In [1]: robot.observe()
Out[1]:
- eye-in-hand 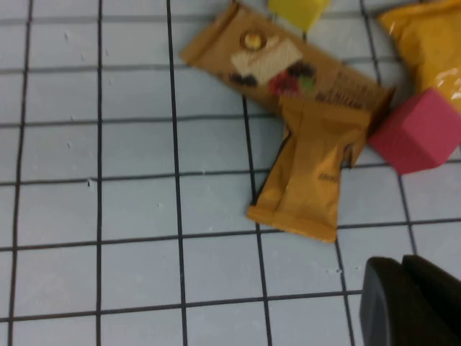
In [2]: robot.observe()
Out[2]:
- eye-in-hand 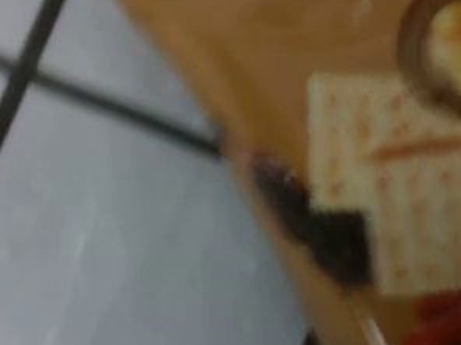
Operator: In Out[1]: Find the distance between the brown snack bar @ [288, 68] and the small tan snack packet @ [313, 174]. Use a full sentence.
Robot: Taking depth into account, the brown snack bar @ [288, 68] and the small tan snack packet @ [313, 174] are 8.3 cm apart.
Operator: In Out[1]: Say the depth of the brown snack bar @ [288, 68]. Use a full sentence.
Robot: The range from the camera to the brown snack bar @ [288, 68] is 29.9 cm.
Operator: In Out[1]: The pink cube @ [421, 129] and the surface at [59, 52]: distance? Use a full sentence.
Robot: The distance of the pink cube @ [421, 129] from the surface at [59, 52] is about 24.4 cm.
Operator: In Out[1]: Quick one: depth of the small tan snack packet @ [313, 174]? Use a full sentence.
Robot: The estimated depth of the small tan snack packet @ [313, 174] from the camera is 26.0 cm.
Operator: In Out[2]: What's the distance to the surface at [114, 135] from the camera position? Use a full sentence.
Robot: The estimated depth of the surface at [114, 135] from the camera is 13.5 cm.
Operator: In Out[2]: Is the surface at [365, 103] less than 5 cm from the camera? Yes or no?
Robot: no
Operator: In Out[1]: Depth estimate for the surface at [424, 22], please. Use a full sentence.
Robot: The depth of the surface at [424, 22] is 30.6 cm.
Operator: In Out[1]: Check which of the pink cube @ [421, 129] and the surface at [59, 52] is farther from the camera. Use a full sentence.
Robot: Of the two, the pink cube @ [421, 129] and the surface at [59, 52], the farther is the surface at [59, 52].
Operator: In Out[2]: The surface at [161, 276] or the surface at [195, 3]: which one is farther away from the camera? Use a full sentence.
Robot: Of the surface at [161, 276] and the surface at [195, 3], the more distant from the viewpoint is the surface at [161, 276].
